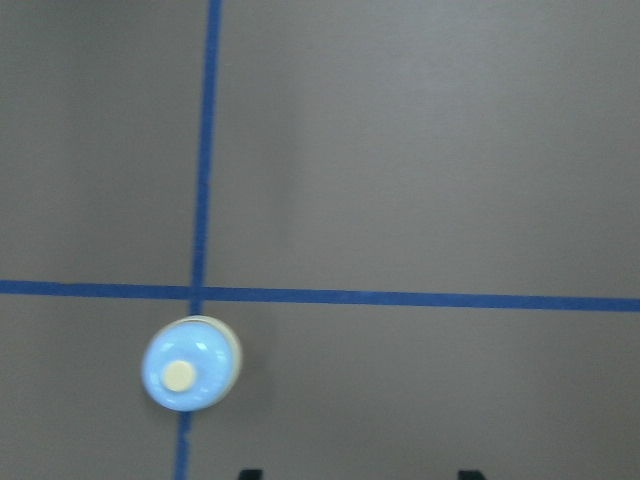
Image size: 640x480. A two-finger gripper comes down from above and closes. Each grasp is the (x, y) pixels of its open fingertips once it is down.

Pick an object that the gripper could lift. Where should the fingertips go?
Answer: [[160, 314], [235, 399]]

